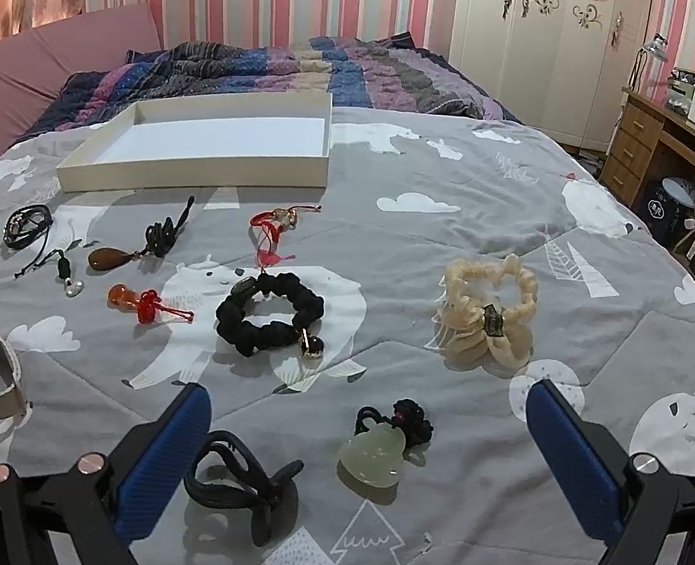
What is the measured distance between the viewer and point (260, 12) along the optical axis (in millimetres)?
2357

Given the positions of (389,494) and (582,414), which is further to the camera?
(582,414)

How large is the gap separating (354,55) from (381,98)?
0.983 meters

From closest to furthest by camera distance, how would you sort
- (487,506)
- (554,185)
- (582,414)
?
1. (487,506)
2. (582,414)
3. (554,185)

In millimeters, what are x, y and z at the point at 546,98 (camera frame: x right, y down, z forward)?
(1427, -1332, 2268)

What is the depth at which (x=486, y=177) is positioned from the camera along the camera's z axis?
421 mm

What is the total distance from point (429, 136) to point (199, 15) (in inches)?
114.98

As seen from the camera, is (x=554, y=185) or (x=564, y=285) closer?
(x=564, y=285)

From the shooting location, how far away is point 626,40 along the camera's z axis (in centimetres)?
184.8

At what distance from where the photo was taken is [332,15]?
241.4 cm

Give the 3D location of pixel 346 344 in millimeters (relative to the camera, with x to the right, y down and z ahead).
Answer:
(-1, 39, 240)

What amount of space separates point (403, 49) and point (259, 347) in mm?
2797

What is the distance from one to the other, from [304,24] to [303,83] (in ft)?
5.040

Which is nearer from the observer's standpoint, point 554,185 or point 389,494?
point 389,494

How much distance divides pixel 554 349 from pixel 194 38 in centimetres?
328.0

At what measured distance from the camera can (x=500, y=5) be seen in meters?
1.849

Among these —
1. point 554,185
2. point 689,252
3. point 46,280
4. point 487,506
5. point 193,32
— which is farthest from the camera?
point 193,32

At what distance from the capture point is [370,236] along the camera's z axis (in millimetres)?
325

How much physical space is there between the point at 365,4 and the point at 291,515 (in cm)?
312.2

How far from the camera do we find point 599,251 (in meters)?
0.331

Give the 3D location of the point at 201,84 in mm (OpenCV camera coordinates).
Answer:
(-667, -874, 1463)

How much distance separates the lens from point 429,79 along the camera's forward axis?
5.094 ft

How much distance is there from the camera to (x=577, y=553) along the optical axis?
13.4 centimetres
